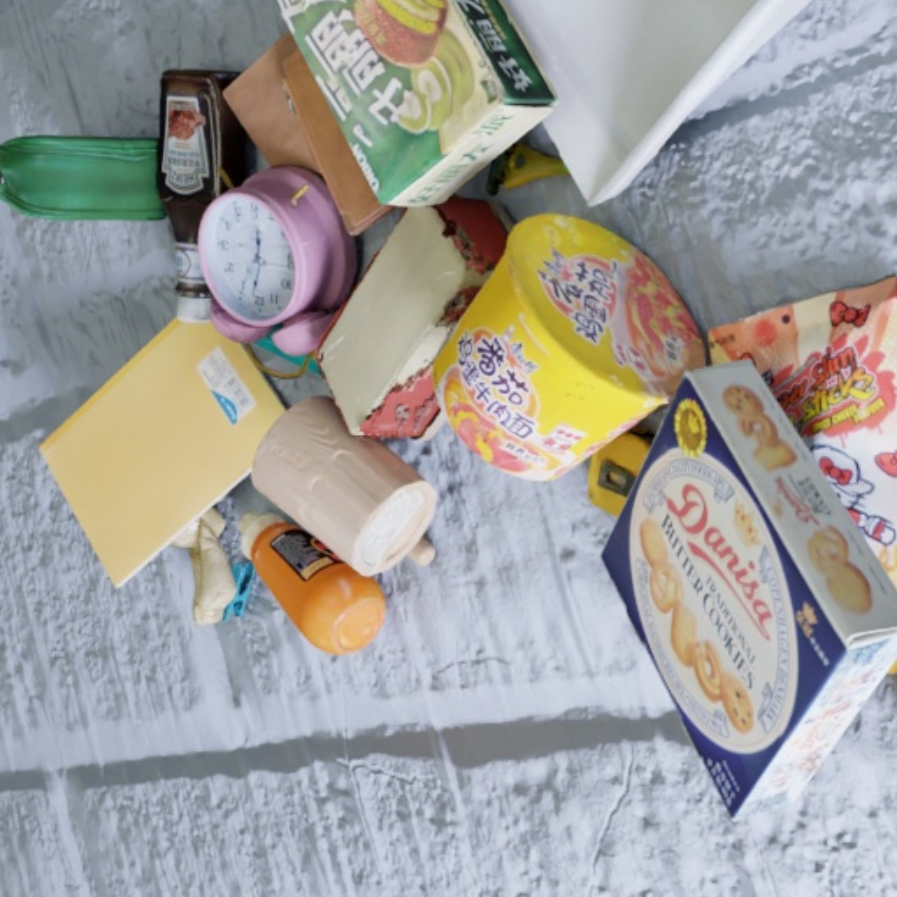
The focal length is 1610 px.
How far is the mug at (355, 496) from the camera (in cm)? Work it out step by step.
Edges: (271, 426), (431, 560)
True span ~ 14.6 cm
Apparent span = sqrt((431 - 271)**2 + (560 - 426)**2) = 209 px
Distance = focal length * true span / apparent span = 1610 * 14.6 / 209 = 112.5 cm
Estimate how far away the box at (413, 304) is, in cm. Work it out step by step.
Edges: (451, 197), (358, 435)
True span ~ 16.9 cm
Apparent span = sqrt((451 - 358)**2 + (435 - 197)**2) = 256 px
Distance = focal length * true span / apparent span = 1610 * 16.9 / 256 = 106.3 cm
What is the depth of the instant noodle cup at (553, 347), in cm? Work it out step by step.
Edges: (458, 439), (648, 256)
True span ~ 15.8 cm
Apparent span = sqrt((648 - 458)**2 + (439 - 256)**2) = 264 px
Distance = focal length * true span / apparent span = 1610 * 15.8 / 264 = 96.4 cm
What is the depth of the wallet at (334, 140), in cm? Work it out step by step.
Edges: (276, 47), (378, 219)
True span ~ 13.5 cm
Apparent span = sqrt((378 - 276)**2 + (219 - 47)**2) = 200 px
Distance = focal length * true span / apparent span = 1610 * 13.5 / 200 = 108.7 cm
